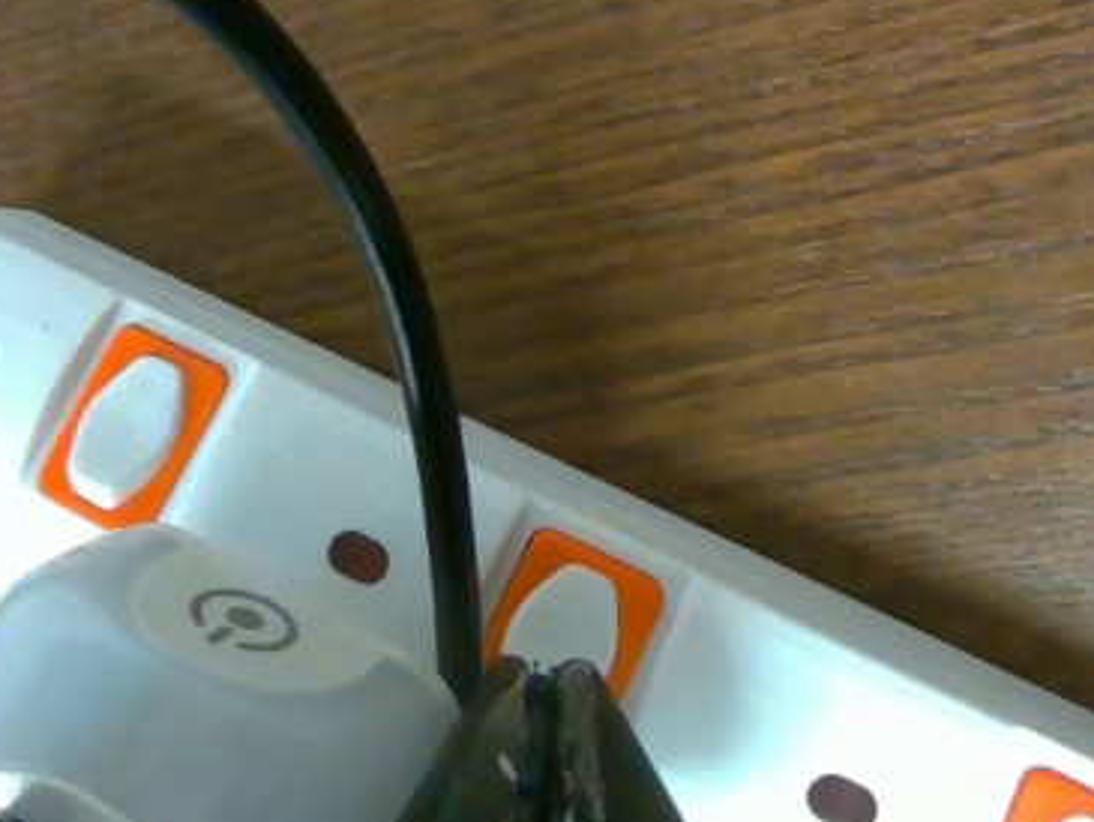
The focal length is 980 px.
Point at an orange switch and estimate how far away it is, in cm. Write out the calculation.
Pixel: (579, 607)
Opposite edges: (507, 585), (643, 649)
Apparent size = √((643 − 507)² + (649 − 585)²) = 150 px
Physical size ≈ 1.5 cm
Distance = focal length × physical size ÷ apparent size = 980 × 1.5 ÷ 150 = 9.8 cm
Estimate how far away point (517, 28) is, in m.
0.119
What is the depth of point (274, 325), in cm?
12.5
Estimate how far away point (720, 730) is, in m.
0.098
